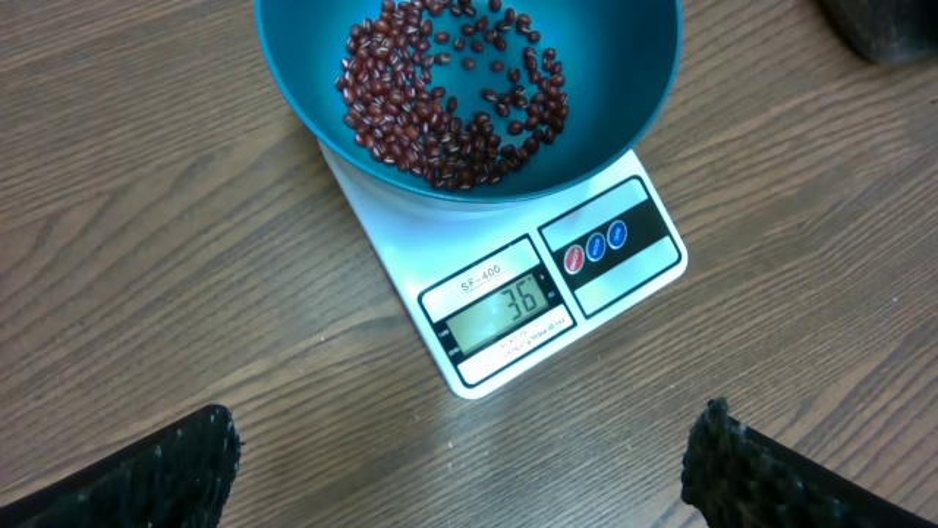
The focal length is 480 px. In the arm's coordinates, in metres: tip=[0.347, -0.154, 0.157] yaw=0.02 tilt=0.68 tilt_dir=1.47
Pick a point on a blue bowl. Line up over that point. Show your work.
Blue bowl: pixel (613, 37)
Spot straight below the gripper: (437, 392)
Offset right in the picture ≈ 0.076 m
Offset up in the picture ≈ 0.168 m
Picture right, in the arm's axes = (cos(yaw), sin(yaw)) = (cos(0.02), sin(0.02)) = (1.000, 0.020)
Picture up, in the arm's axes = (-sin(yaw), cos(yaw)) = (-0.020, 1.000)
Move = offset right × picture right + offset up × picture up = 0.076 × (1.000, 0.020) + 0.168 × (-0.020, 1.000) = (0.073, 0.170) m
Target = tip + move = (0.347, -0.154) + (0.073, 0.170) = (0.420, 0.016) m
Length of the move = √(0.073² + 0.170²) = 0.185 m
Lined up before the move (within 0.02 m)? 0.185 ≥ 0.02, so no
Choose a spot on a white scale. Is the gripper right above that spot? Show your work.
White scale: pixel (516, 273)
Spot straight below the gripper: (437, 392)
Offset right in the picture ≈ 0.038 m
Offset up in the picture ≈ 0.062 m
Picture right, in the arm's axes = (cos(yaw), sin(yaw)) = (cos(0.02), sin(0.02)) = (1.000, 0.020)
Picture up, in the arm's axes = (-sin(yaw), cos(yaw)) = (-0.020, 1.000)
Move = offset right × picture right + offset up × picture up = 0.038 × (1.000, 0.020) + 0.062 × (-0.020, 1.000) = (0.037, 0.063) m
Target = tip + move = (0.347, -0.154) + (0.037, 0.063) = (0.384, -0.091) m
Length of the move = √(0.037² + 0.063²) = 0.073 m
Lined up (within 0.02 m)? 0.073 ≥ 0.02, so no
